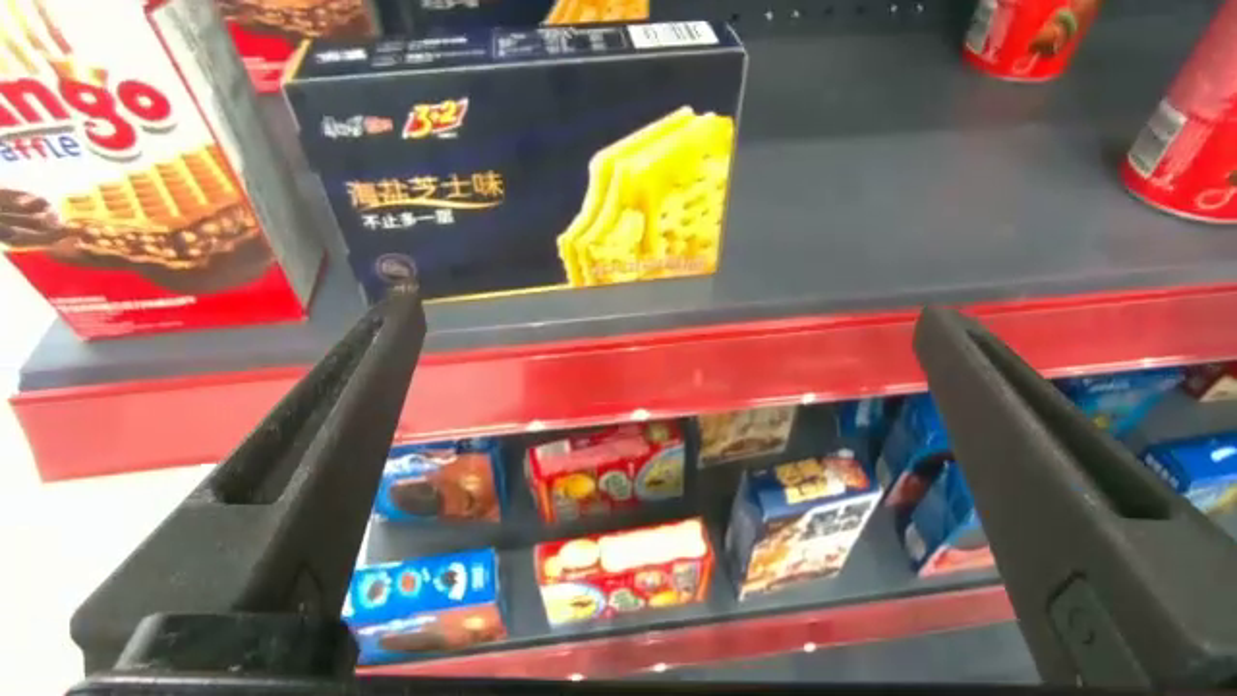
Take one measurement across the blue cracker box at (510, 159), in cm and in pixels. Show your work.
Real size ≈ 15.1 cm
Edge pixels: (322, 175), (732, 141)
Apparent size = √((732 − 322)² + (175 − 141)²) = 411 px
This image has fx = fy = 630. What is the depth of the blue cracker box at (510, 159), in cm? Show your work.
Depth = focal length × real size ÷ apparent size = 630 × 15.1 ÷ 411 = 23.1 cm
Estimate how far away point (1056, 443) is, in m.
0.088
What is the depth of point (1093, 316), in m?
0.287
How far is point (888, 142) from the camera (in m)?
0.360
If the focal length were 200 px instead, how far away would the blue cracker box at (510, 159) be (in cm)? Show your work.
Depth = focal length × real size ÷ apparent size = 200 × 15.1 ÷ 411 = 7.3 cm
